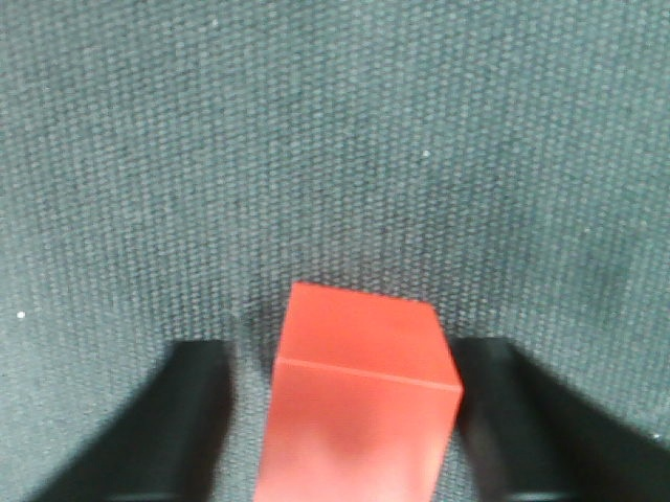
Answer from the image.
[request] What is the true 3D distance from point (258,154) to point (49,352)? [centimeters] Roughly is fine. Tell me briefly.
[reply] About 8 cm, straight-line.
[request] How far off is point (514,383) from whoever took this picture? [centimeters] Roughly is fine. Tell me briefly.
[reply] Estimated at 10 cm.
[request] Find the depth of point (625,167). [centimeters] Roughly is fine. Tell me briefly.
[reply] Point (625,167) sits about 11 cm away.
